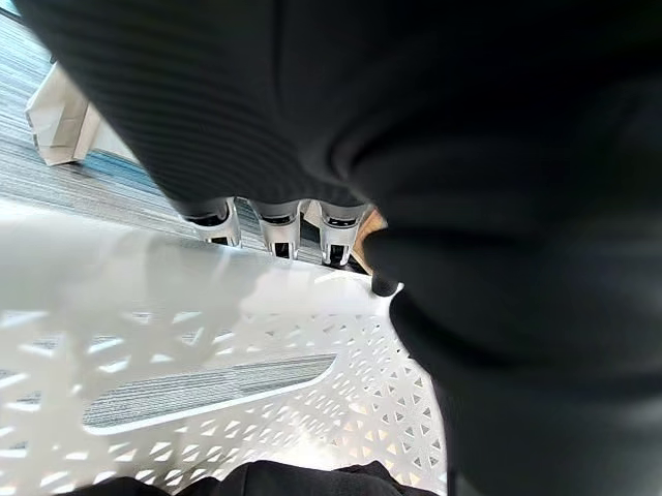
| farther of point (x=408, y=347) and point (x=352, y=122) | point (x=408, y=347) |
| range to point (x=419, y=34) (centimeters) | 5 |
| depth to point (x=295, y=151) (centimeters) | 7 |
| point (x=516, y=475) distance to camera (centimeters) | 7 |
| point (x=208, y=135) range from camera (centimeters) | 7 |
| est. distance point (x=408, y=347) to point (x=419, y=34) (centimeters) | 6 |
| point (x=354, y=187)–point (x=516, y=475) distance (centimeters) | 8 |
